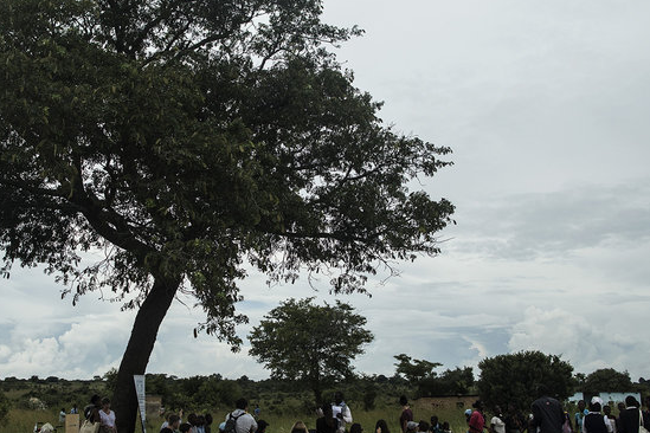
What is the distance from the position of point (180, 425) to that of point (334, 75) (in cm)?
910

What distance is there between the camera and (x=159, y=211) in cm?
1467

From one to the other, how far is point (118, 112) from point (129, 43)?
4.93m

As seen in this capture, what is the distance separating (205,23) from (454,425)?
21.6 meters

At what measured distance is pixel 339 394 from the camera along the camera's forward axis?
686 inches

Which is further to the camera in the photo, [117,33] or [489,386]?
[489,386]

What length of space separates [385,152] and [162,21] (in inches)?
254

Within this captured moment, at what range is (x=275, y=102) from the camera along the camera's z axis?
17.8m

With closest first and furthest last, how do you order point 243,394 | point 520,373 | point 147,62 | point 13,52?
point 13,52 < point 147,62 < point 520,373 < point 243,394

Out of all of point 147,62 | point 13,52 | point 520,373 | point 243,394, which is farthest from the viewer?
point 243,394

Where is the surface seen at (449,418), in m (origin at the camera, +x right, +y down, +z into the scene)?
(6.00, 9.83, 36.47)

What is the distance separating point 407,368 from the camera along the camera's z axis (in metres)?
49.2

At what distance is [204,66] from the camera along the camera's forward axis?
16820 mm

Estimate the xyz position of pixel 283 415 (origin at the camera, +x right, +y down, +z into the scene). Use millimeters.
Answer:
(-1915, 9036, 33405)

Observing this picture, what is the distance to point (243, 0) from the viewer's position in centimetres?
1795

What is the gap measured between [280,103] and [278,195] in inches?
98.6

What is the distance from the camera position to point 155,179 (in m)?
14.9

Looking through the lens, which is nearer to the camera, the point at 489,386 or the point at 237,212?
the point at 237,212

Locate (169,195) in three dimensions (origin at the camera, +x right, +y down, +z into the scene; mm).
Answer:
(-3099, -415, 14472)

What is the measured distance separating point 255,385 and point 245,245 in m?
53.8

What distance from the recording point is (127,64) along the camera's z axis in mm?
14243

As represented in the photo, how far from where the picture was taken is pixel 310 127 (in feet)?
58.5

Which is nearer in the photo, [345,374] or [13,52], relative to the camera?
[13,52]
